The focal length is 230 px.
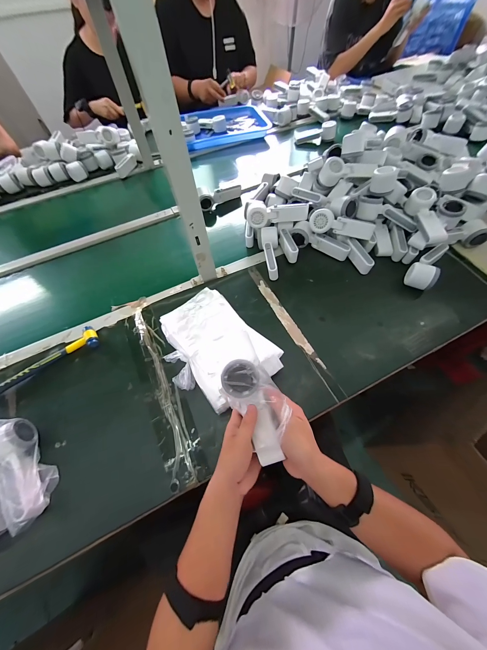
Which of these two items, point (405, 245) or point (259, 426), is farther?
point (405, 245)

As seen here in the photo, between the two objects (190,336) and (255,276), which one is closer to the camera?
(190,336)

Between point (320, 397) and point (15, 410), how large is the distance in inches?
25.36

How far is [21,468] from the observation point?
399 millimetres

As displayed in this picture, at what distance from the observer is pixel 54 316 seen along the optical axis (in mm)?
820

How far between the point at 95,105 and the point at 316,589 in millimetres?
1795

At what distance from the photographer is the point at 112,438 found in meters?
0.45

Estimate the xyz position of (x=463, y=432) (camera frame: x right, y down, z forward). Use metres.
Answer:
(0.536, 0.261, 0.567)

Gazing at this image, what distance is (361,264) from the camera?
607 millimetres

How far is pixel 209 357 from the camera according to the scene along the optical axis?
18.30 inches

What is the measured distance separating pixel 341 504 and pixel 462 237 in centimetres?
74.2

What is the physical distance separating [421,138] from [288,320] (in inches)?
29.31

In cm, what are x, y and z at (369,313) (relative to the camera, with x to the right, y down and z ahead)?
(30.2, -2.7, 55.5)

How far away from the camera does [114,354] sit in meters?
0.53

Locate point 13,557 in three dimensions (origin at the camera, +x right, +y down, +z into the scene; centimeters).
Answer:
(-36.8, 37.3, 37.2)

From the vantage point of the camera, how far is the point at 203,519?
32.5 centimetres

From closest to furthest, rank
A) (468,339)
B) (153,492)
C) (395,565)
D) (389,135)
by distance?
1. (395,565)
2. (153,492)
3. (389,135)
4. (468,339)

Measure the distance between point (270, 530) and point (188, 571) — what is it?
9.03 inches

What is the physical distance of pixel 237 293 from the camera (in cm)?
59.6

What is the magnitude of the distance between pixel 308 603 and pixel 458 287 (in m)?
0.70

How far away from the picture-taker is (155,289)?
863mm

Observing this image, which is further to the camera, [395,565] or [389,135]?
[389,135]

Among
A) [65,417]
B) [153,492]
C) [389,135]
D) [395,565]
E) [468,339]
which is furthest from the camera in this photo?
[468,339]
